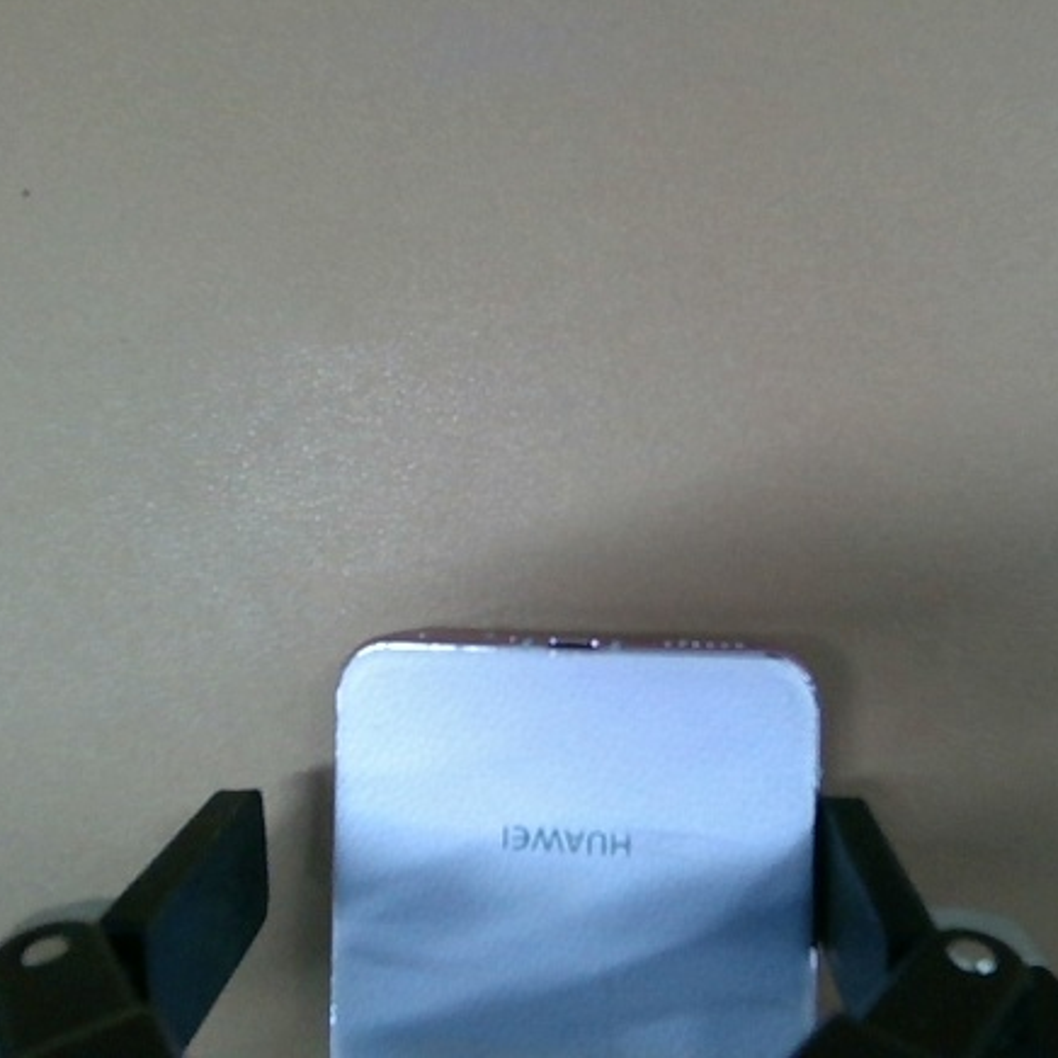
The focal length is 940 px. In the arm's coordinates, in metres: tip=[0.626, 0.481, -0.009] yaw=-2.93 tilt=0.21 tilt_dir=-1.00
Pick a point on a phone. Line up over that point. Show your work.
Phone: pixel (576, 855)
Spot straight below the gripper: (551, 821)
Gap right in the image ≈ 0.006 m
Gap up in the image ≈ 0.001 m
Image right, in the arm's axes = (cos(yaw), sin(yaw)) = (cos(-2.93), sin(-2.93)) = (-0.978, -0.210)
Image up, in the arm's axes = (-sin(yaw), cos(yaw)) = (0.210, -0.978)
Move = gap right × image right + gap up × image up = 0.006 × (-0.978, -0.210) + 0.001 × (0.210, -0.978) = (-0.006, -0.002) m
Target = tip + move = (0.626, 0.481) + (-0.006, -0.002) = (0.620, 0.479) m
Length of the move = √((-0.006)² + (-0.002)²) = 0.006 m
Already lined up (within 0.02 m)? 0.006 < 0.02, so yes
